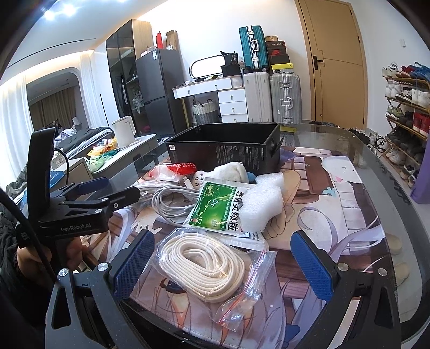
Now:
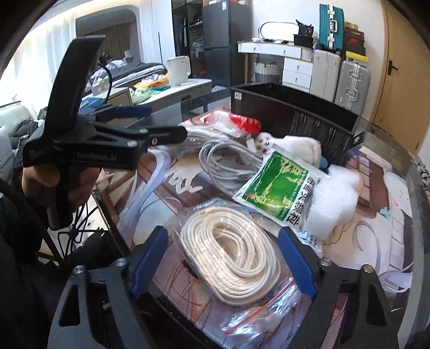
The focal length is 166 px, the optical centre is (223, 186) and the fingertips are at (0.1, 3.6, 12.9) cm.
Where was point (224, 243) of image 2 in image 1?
[193, 258]
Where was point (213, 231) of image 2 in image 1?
[182, 253]
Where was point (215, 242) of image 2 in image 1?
[186, 259]
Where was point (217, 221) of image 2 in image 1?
[182, 244]
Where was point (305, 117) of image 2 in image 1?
[225, 147]
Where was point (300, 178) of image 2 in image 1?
[230, 195]
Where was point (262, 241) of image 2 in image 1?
[221, 248]
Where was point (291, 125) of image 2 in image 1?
[217, 157]
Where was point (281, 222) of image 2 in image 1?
[224, 231]
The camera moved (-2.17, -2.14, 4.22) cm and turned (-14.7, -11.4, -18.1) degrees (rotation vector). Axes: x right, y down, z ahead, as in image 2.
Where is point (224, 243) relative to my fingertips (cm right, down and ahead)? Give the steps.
Same point in image 1: (193, 258)
Lens distortion: too large to triangulate
Depth by eye ≈ 11.7 cm
Right of the camera ≈ 0.1 cm
Down from the camera ≈ 4.2 cm
From the fingertips = (right, down, depth) - fingertips = (0.1, 4.2, 11.7) - (0.1, 3.6, 12.9) = (0.0, 0.6, -1.2) cm
Is that point where the fingertips would close? yes
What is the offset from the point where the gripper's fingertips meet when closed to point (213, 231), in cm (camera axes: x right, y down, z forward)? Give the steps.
Same point in image 1: (182, 253)
Lens distortion: too large to triangulate
Depth by eye ≈ 12.0 cm
Right of the camera = (x - centre x) × depth / focal length = (213 - 223) × 12.0 / 166 = -0.7 cm
Down from the camera = (y - centre y) × depth / focal length = (231 - 186) × 12.0 / 166 = 3.3 cm
From the fingertips = (right, down, depth) - fingertips = (-0.7, 3.3, 12.0) - (0.1, 3.6, 12.9) = (-0.8, -0.3, -0.9) cm
Is that point where the fingertips would close? yes
